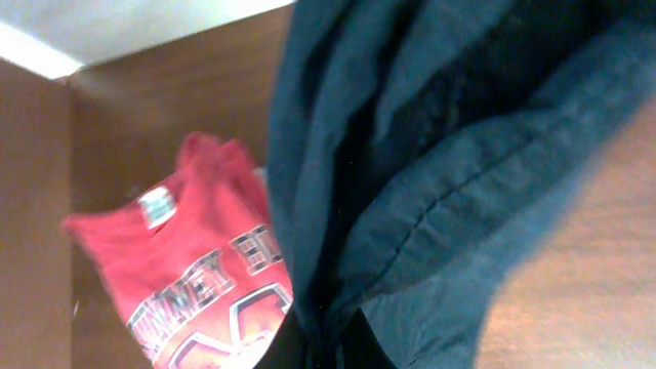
Operator: how far away is the red T-shirt @ 190,282 from the camera in this shot
Robot: roughly 336 millimeters
Operator: Depth to the spot at 38,345, please.
Robot: roughly 498 millimeters
Operator: I'm trying to tell which is farther from the camera, the spot at 202,232 or the spot at 359,329.
Robot: the spot at 202,232
Operator: how far is the red T-shirt @ 190,282 from the spot at 359,329 in real life
Robot: roughly 313 millimeters
Operator: Estimate the distance from the camera to the spot at 173,39.
Robot: roughly 568 millimeters
Operator: delta depth the spot at 138,116 vs the spot at 109,275?
Robot: roughly 208 millimeters
Operator: What's the as-the-crow-flies distance from the spot at 138,116 to the spot at 38,345?
Robot: roughly 383 millimeters
Operator: Let me check the distance from the spot at 202,232 to the spot at 109,275.
Robot: roughly 114 millimeters
